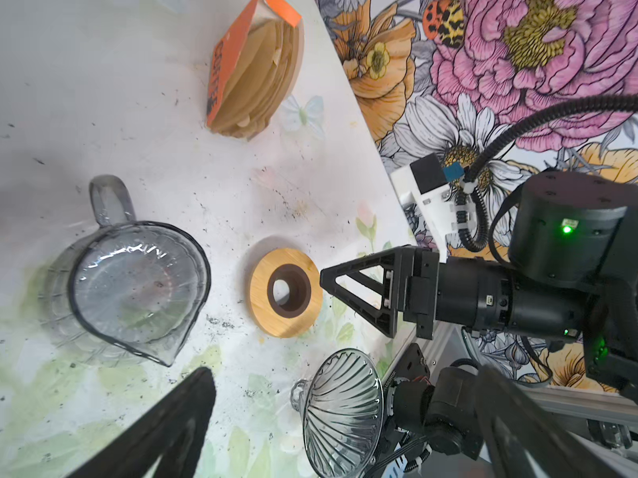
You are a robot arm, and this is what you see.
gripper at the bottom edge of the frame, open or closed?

It's open, with a wide gap between its two fingers.

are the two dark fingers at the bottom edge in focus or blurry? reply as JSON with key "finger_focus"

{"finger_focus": "blurry"}

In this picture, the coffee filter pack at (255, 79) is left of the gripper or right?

left

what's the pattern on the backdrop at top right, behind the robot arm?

It has large, colourful illustrated flowers in pink, orange and white, with a ladybird among them.

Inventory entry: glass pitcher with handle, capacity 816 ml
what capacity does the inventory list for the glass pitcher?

816 ml

